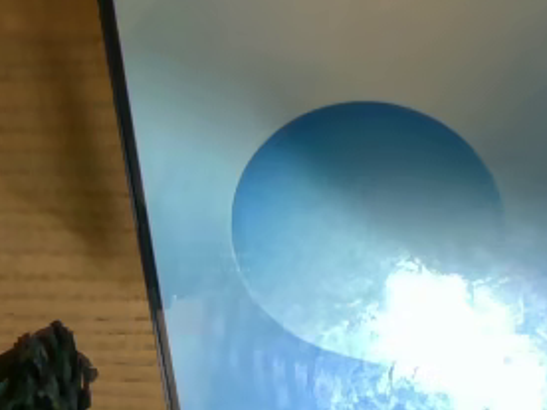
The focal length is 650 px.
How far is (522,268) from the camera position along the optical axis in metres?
0.100

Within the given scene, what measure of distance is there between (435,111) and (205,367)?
0.199 ft

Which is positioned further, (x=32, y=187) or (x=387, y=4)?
(x=32, y=187)

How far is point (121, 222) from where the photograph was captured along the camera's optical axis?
0.389 feet

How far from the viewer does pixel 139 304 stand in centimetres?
12.4

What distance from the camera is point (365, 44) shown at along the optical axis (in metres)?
0.091

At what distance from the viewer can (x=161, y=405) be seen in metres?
0.133

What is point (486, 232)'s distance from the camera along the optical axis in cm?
9.9

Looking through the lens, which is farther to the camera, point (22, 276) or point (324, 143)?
point (22, 276)

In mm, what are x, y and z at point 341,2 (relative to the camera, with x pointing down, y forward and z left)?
(-29, 90, -10)

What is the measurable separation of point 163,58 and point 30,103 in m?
0.028

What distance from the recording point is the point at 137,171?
0.106 m

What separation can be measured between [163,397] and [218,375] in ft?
0.062

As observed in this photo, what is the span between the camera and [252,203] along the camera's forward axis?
0.104m

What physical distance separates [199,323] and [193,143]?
0.032 metres

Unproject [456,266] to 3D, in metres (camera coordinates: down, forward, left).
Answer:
(0.010, 0.102, -0.030)

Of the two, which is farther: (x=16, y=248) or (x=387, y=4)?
(x=16, y=248)

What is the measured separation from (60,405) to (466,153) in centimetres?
7.6

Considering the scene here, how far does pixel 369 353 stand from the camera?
0.111 metres

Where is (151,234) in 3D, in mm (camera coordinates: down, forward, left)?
(5, 110, 19)
